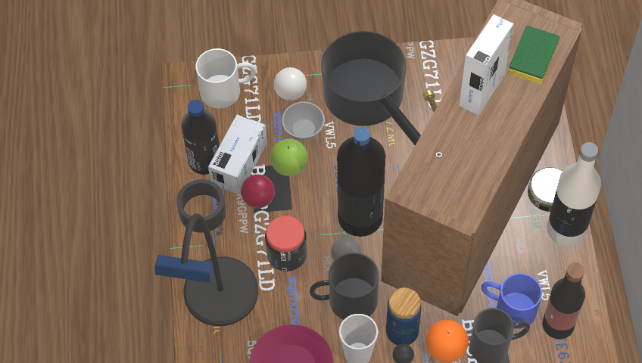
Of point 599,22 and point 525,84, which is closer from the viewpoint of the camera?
point 525,84

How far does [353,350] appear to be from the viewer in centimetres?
252.8

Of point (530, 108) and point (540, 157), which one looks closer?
point (530, 108)

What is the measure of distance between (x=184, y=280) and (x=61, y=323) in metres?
0.724

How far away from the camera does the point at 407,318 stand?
8.297 feet

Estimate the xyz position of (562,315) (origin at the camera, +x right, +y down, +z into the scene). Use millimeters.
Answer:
(434, 241, 2544)

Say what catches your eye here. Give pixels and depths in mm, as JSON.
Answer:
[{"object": "jar", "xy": [403, 316], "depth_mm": 2516}, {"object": "mug", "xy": [517, 296], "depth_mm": 2674}]

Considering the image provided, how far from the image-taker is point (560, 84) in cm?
262.4

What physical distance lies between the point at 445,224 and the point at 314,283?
1.084ft

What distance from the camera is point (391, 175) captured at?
2.812 meters

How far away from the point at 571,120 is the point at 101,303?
1253mm

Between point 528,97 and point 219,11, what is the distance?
4.710ft

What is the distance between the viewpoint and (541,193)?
2747mm

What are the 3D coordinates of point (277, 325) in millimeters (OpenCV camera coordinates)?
(-82, 270, 2658)

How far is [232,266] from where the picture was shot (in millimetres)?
2700

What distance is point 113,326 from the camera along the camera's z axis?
332.0cm

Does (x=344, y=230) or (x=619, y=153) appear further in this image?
(x=619, y=153)

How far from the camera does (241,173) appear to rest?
2754 mm
